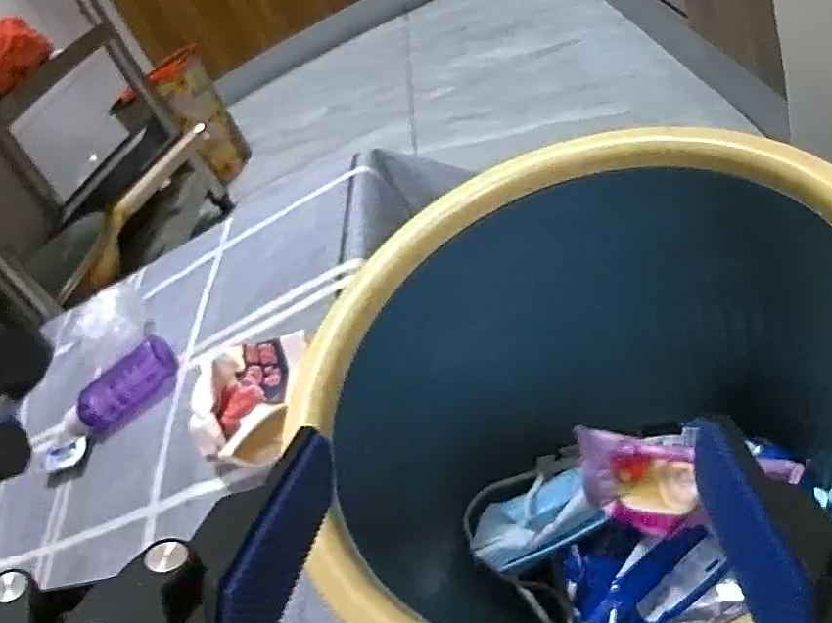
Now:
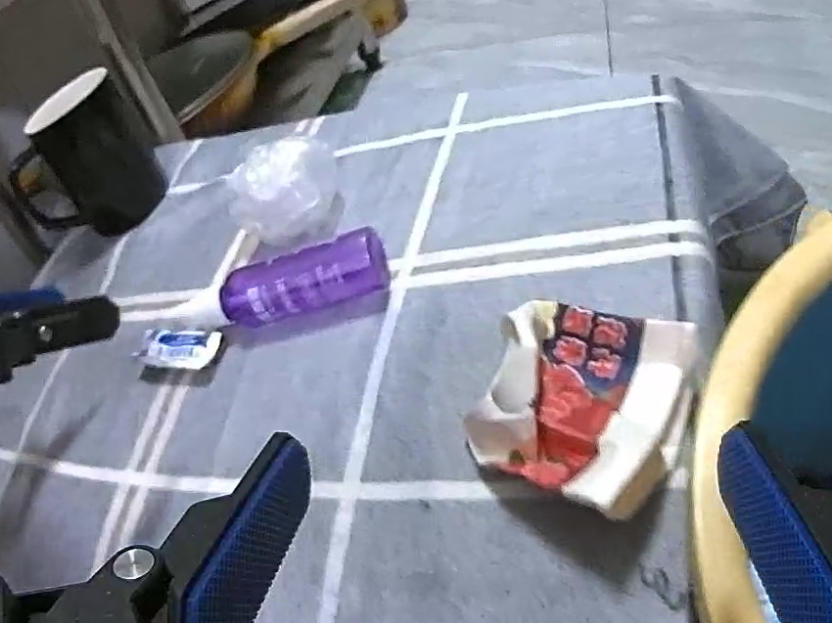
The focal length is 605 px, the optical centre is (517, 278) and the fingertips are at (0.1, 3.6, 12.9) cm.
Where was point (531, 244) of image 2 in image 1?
[255, 314]
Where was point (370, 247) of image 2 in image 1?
[155, 349]
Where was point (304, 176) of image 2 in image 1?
[120, 314]
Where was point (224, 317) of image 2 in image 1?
[85, 425]
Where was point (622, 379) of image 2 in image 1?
[283, 383]
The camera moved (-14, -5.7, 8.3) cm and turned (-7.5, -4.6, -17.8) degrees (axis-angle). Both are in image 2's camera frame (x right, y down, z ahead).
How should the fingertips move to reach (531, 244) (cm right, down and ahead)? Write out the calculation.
Same point in image 1: (255, 314)
Lens distortion: too large to triangulate
Estimated depth ≈ 29.7 cm
Right of the camera = (x - centre x) × depth / focal length = (531 - 517) × 29.7 / 605 = 0.7 cm
Down from the camera = (y - centre y) × depth / focal length = (244 - 278) × 29.7 / 605 = -1.7 cm
Offset = (right, down, depth) - fingertips = (0.7, -1.7, 29.7) - (0.1, 3.6, 12.9) = (0.6, -5.3, 16.8) cm
Between the fingers? no
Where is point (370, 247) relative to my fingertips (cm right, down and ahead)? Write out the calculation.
Same point in image 1: (155, 349)
Lens distortion: too large to triangulate
Estimated depth ≈ 28.4 cm
Right of the camera ≈ -7.1 cm
Down from the camera ≈ -1.5 cm
Offset = (right, down, depth) - fingertips = (-7.1, -1.5, 28.4) - (0.1, 3.6, 12.9) = (-7.2, -5.1, 15.5) cm
Between the fingers? no
